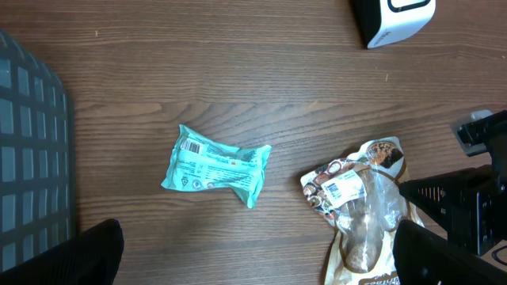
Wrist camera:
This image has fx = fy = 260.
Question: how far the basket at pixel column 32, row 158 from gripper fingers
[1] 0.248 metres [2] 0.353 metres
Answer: [1]

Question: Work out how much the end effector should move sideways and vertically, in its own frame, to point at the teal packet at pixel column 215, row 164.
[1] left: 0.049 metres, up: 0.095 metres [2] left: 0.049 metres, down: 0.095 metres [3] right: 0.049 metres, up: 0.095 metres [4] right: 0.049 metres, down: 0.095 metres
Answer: [2]

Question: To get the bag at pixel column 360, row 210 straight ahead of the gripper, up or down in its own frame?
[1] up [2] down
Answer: [2]

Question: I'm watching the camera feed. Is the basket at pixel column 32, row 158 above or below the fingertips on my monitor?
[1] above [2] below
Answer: [1]

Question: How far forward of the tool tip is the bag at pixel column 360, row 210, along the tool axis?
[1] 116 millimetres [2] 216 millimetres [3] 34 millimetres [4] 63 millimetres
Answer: [2]

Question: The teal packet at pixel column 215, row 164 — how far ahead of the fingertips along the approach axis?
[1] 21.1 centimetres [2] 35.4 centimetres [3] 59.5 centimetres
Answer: [1]

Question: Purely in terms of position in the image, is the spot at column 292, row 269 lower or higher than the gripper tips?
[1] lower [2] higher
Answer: [1]

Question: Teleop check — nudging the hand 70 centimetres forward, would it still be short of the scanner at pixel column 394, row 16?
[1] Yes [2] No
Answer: [2]

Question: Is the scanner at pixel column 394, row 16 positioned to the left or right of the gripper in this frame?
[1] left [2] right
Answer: [2]

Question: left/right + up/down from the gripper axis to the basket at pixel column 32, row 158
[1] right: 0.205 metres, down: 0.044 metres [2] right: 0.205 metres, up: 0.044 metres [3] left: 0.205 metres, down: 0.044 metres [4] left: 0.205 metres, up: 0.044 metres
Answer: [3]

